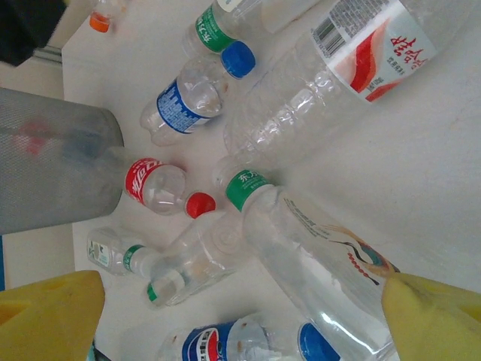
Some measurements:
What width must the gripper clear to close on the blue-capped bottle at (x=196, y=97)?
[1] 5.7 cm [2] 8.1 cm
Answer: 1
Say the depth of the blue-capped bottle at (x=196, y=97).
[1] 14.9 cm [2] 7.5 cm [3] 29.7 cm
Answer: 3
I'd like to know the width of the blue cap at (x=237, y=58).
[1] 5.8 cm [2] 3.0 cm
Answer: 2
